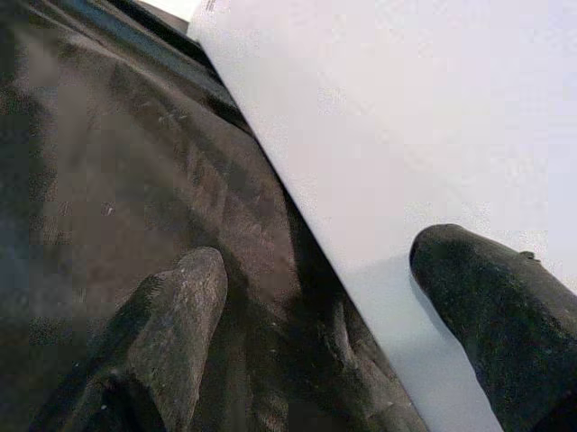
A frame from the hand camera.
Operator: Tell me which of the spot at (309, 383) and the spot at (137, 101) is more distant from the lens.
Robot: The spot at (137, 101).
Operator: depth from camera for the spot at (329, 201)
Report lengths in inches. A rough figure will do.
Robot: 6 in.
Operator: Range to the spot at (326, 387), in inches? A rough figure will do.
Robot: 6 in.
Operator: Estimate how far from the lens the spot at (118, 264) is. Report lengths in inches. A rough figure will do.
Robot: 5 in.
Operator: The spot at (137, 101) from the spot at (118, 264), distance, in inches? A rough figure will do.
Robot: 4 in.
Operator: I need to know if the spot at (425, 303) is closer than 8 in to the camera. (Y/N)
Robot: Y.
